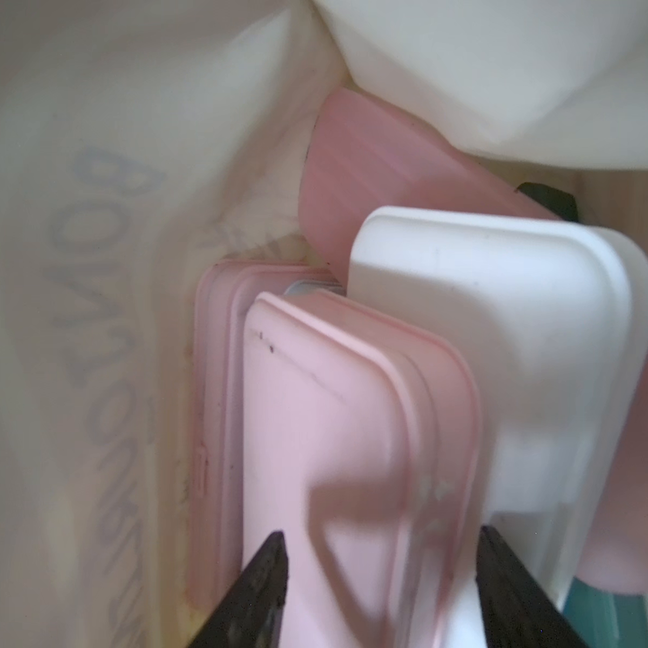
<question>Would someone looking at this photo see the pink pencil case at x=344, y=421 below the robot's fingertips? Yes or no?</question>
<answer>No.</answer>
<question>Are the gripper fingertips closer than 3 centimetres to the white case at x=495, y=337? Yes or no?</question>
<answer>No.</answer>
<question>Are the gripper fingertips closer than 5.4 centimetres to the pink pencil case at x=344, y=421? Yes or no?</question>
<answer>Yes.</answer>
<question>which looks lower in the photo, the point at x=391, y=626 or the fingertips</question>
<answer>The point at x=391, y=626.</answer>
